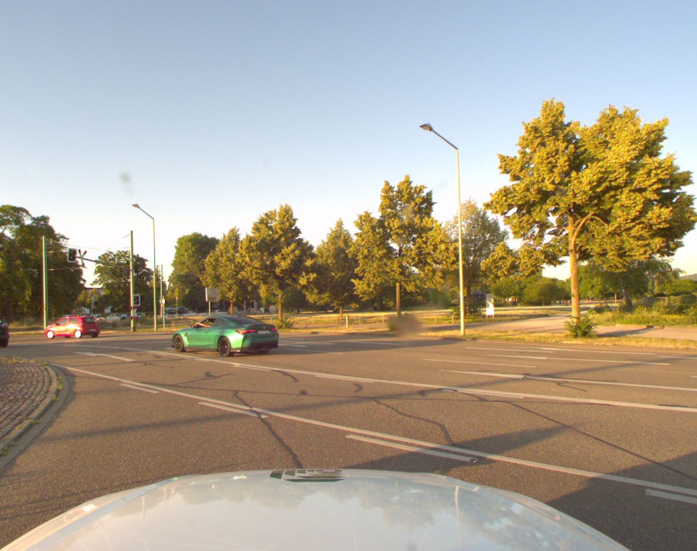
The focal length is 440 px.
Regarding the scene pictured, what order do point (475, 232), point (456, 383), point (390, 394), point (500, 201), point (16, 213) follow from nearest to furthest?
1. point (390, 394)
2. point (456, 383)
3. point (500, 201)
4. point (475, 232)
5. point (16, 213)

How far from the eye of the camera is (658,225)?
58.1 ft

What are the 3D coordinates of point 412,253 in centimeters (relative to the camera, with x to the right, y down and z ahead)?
(347, -117, 2569)

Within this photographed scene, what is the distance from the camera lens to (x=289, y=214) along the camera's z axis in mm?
33485

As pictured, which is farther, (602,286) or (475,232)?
(602,286)

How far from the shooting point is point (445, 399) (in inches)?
292

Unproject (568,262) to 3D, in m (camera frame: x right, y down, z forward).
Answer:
(9.89, -0.54, 21.48)

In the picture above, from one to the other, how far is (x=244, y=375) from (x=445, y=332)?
682 inches

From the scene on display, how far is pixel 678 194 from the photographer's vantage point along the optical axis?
63.7 ft

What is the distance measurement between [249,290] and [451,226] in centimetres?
2112

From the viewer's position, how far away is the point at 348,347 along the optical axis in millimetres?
17624

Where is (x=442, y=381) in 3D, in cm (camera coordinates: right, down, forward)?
(189, 219, 926)

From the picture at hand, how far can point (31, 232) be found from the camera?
1778 inches

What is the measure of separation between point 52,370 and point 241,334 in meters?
5.34

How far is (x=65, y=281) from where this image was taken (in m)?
56.3

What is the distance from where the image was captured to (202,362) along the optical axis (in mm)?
12310

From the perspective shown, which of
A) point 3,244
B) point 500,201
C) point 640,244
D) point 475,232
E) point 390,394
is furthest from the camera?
point 3,244

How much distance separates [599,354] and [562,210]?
6749 millimetres

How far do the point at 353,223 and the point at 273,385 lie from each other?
60.7 ft

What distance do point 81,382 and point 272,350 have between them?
6.35 m

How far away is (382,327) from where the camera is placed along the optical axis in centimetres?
3209

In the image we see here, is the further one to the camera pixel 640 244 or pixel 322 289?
pixel 322 289

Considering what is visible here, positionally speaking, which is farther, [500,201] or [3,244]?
[3,244]
